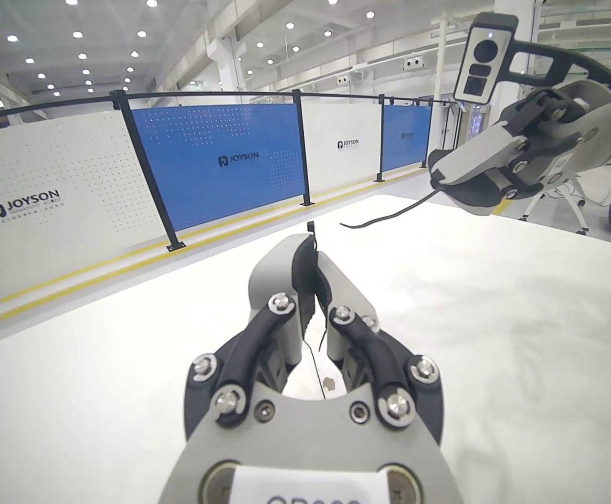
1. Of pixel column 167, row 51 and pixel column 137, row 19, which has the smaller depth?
The nearer one is pixel column 137, row 19.
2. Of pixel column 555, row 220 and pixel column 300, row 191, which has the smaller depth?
The nearer one is pixel column 555, row 220.
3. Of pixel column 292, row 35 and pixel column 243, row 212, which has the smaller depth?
The nearer one is pixel column 243, row 212.
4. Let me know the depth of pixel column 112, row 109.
Somewhere near 4.7ft.
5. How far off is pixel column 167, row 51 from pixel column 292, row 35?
Roughly 7.8ft.
